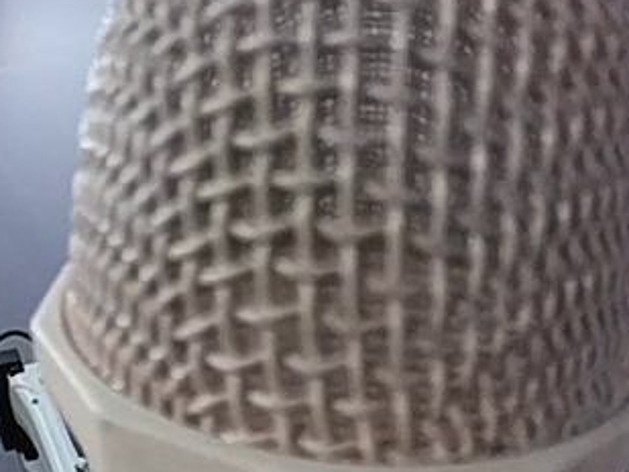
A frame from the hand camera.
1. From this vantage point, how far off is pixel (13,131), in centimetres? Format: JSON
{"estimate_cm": 71.6}
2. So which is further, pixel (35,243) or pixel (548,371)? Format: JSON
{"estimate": "pixel (35,243)"}
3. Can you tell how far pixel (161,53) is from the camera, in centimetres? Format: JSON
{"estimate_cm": 6.0}
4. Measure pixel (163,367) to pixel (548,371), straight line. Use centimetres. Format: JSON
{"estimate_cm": 3.6}
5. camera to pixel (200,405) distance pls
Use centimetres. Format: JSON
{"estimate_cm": 6.2}
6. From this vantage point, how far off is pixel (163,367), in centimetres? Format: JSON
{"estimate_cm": 6.3}
